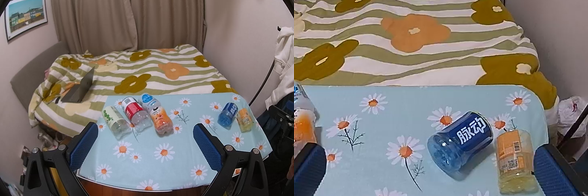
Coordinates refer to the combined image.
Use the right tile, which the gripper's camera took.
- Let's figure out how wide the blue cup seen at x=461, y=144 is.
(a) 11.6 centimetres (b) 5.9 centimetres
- (b)
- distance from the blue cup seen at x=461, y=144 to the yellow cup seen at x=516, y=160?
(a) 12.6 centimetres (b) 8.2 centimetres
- (b)
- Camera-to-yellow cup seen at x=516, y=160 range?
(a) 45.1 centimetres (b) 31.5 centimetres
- (b)
